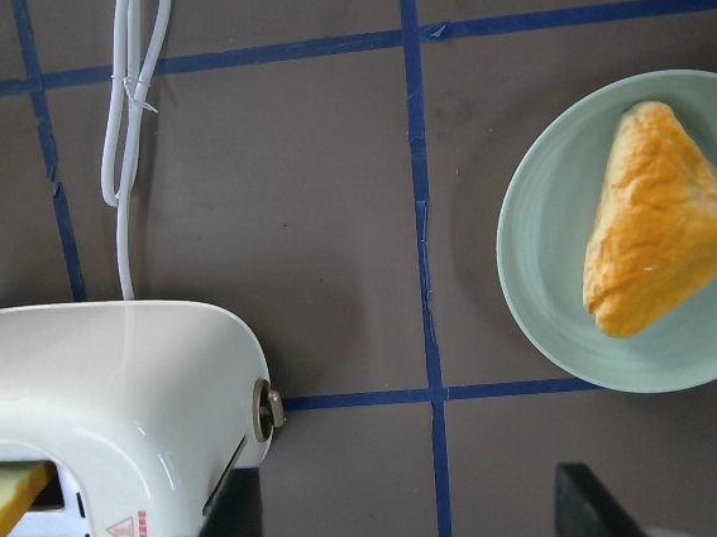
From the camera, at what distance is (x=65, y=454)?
0.256m

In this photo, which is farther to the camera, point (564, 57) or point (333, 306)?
point (333, 306)

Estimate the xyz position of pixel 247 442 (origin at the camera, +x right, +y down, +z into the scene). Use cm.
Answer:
(-6.5, 10.3, 34.4)

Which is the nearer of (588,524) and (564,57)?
(588,524)

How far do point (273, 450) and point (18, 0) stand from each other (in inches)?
13.60

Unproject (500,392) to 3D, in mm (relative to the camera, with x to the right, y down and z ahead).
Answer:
(99, 87, 407)

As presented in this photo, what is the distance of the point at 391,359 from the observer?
408 mm

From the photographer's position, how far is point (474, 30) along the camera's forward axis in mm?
355

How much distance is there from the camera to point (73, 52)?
37.6 centimetres

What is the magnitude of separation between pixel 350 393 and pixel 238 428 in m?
0.104

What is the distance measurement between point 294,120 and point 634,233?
0.216 m

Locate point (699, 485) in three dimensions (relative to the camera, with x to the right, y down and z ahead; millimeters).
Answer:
(245, 156, 413)

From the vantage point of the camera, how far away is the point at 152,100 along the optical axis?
0.378 meters

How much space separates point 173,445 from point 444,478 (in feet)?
0.743

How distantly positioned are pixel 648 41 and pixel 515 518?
338 mm

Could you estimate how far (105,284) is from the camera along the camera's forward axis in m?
0.411

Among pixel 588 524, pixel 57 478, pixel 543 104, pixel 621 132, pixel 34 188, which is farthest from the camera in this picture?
pixel 34 188

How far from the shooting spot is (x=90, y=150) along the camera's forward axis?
1.280ft

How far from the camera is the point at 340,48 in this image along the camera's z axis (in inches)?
14.29

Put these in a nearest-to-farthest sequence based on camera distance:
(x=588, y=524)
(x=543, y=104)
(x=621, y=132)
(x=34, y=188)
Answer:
(x=588, y=524) → (x=621, y=132) → (x=543, y=104) → (x=34, y=188)

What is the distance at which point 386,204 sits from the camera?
0.383 meters

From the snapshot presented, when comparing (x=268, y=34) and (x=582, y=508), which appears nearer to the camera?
(x=582, y=508)

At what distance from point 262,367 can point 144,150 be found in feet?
0.533
